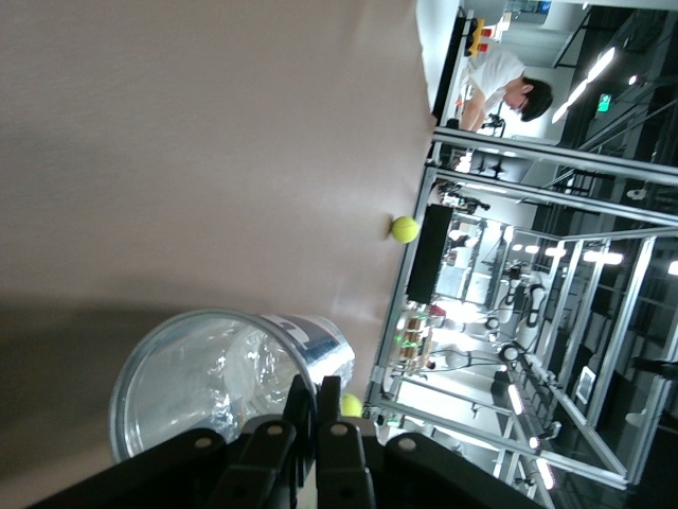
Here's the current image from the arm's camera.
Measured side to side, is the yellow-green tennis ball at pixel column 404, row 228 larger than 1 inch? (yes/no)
yes
